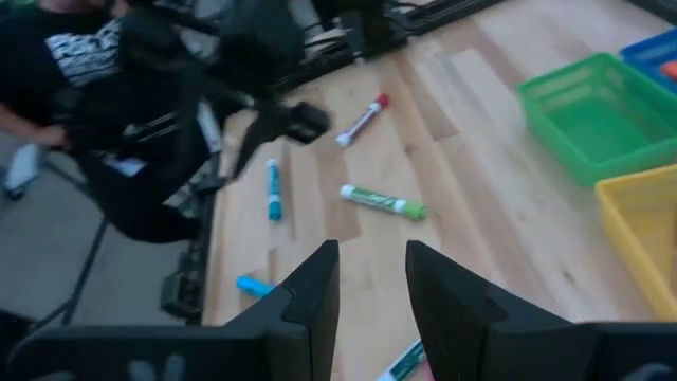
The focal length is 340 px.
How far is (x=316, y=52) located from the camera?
0.735m

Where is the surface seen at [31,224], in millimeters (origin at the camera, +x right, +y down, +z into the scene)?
(-2273, 236, 2504)

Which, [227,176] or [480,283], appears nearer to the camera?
[480,283]

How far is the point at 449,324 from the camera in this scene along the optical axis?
73 millimetres

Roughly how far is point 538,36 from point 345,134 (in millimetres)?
354

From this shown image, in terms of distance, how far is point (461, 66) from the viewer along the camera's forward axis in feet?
1.884

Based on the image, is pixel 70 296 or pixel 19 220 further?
pixel 19 220

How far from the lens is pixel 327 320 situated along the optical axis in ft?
0.254

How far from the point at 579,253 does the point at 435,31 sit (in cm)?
49.9

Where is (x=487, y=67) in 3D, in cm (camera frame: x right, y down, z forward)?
(23.8, -20.2, 55.0)

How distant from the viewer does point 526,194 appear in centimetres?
39.5

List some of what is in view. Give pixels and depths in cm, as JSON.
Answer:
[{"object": "green marker", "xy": [383, 201], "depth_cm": 43.8}]

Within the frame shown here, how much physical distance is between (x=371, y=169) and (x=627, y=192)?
0.953 feet

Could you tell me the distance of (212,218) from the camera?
0.559 meters

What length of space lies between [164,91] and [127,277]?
149.2 centimetres

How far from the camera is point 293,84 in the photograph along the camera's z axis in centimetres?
71.4

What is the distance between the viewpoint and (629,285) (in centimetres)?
30.7

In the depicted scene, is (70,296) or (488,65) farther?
(70,296)
